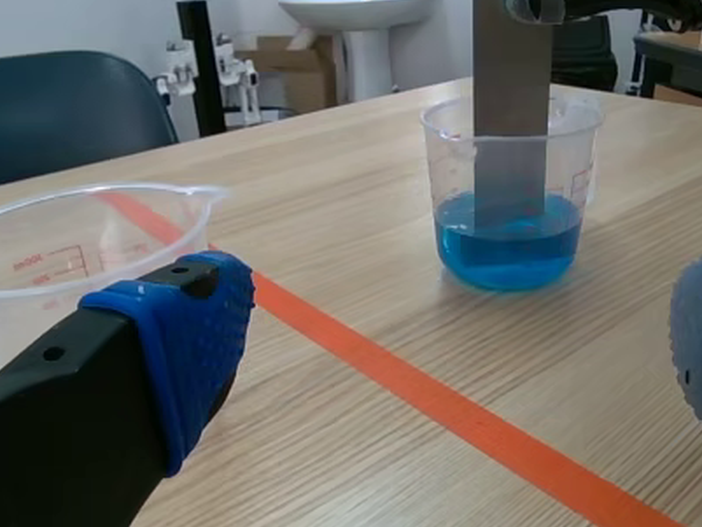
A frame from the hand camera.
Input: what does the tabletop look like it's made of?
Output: Wood or wood laminate
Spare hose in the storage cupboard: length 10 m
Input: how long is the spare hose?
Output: The spare hose is 10 m long.
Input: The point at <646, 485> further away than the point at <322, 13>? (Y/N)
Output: N
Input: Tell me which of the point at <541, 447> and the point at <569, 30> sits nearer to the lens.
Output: The point at <541, 447>
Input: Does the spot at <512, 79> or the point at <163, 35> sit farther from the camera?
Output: The point at <163, 35>
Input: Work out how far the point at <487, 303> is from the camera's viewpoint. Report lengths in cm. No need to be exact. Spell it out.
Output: Thirty-five centimetres
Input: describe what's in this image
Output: A wooden table with two clear measuring cups, one holding blue liquid with a flat grey strip reaching into it, an orange stripe across the tabletop, and gripper fingers at the edges.
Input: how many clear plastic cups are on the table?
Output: Two
